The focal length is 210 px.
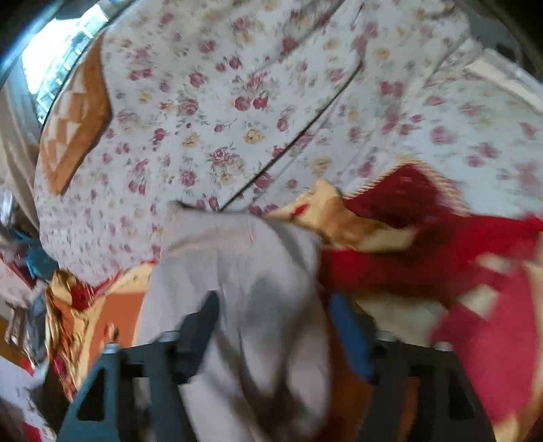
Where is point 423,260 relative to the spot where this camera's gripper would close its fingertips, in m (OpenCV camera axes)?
(0.133, -0.018, 0.022)

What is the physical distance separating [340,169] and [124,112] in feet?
1.266

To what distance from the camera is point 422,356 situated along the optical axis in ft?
0.189

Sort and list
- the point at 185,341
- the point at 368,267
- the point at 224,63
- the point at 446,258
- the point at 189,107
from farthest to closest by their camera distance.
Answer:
the point at 189,107 > the point at 224,63 > the point at 368,267 > the point at 446,258 > the point at 185,341

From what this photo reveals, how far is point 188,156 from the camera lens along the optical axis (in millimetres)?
285

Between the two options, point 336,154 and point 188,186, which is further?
point 188,186

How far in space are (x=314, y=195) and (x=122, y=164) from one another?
1.197 ft

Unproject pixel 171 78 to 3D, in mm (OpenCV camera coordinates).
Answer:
(-165, -263, 233)

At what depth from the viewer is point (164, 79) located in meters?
0.232

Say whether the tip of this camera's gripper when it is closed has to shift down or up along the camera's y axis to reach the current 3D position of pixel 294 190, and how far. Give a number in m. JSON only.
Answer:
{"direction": "up", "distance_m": 0.104}

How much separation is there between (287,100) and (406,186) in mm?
182

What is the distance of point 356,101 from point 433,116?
102mm

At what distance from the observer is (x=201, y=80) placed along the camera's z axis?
0.791 ft

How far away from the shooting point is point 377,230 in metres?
0.203

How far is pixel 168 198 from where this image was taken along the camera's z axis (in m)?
0.315

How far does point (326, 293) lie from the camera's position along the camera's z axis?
0.192 metres

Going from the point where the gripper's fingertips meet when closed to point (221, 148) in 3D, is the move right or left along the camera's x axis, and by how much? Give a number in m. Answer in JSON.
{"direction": "left", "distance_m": 0.075}

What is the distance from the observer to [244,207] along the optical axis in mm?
305

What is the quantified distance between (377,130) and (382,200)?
97mm

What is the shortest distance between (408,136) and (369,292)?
7.78 inches

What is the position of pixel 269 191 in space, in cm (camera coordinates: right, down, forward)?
(-0.5, -6.8, 28.7)

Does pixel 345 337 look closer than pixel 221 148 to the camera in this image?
Yes

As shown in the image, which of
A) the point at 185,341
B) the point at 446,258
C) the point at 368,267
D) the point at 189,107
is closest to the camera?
the point at 185,341

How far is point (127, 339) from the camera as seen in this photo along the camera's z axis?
0.286 m

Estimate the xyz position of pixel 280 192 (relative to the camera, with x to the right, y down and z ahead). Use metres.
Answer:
(0.011, -0.066, 0.287)

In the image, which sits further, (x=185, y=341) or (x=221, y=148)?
(x=221, y=148)

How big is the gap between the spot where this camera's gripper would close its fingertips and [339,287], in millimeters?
88
